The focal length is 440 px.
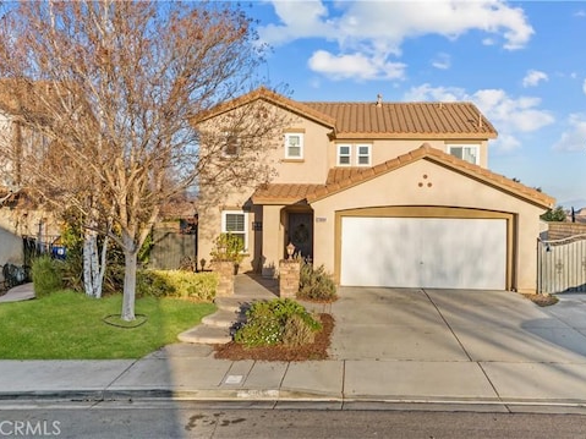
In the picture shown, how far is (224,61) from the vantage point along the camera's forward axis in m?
9.06

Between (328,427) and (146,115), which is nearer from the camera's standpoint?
(328,427)

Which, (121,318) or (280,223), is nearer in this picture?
(121,318)

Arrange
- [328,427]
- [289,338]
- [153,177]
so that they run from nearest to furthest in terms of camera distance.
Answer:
[328,427]
[289,338]
[153,177]

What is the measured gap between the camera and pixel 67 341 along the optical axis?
28.8 ft

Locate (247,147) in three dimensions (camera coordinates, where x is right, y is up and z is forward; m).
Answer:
(-0.99, 1.61, 9.83)

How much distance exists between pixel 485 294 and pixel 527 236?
219 centimetres

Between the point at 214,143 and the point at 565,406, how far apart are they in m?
7.70

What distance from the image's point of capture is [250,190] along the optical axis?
1605cm

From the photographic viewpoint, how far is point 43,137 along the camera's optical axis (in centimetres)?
962

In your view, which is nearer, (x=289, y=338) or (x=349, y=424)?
(x=349, y=424)

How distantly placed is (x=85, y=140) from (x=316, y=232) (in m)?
7.02

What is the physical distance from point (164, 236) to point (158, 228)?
16.4 inches

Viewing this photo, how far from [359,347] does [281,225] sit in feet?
25.8

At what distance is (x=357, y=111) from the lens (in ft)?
66.5

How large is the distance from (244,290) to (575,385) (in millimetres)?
8423

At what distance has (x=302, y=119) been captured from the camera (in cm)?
1621

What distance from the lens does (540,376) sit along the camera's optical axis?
664 cm

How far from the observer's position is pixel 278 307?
8.84 meters

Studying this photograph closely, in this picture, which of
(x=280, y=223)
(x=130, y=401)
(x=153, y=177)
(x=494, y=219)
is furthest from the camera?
(x=280, y=223)

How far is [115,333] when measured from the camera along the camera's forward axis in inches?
362

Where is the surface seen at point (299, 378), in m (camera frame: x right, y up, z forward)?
(0.10, -2.47, 6.80)

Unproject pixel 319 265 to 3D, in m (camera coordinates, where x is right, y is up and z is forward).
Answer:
(0.85, -1.43, 13.42)
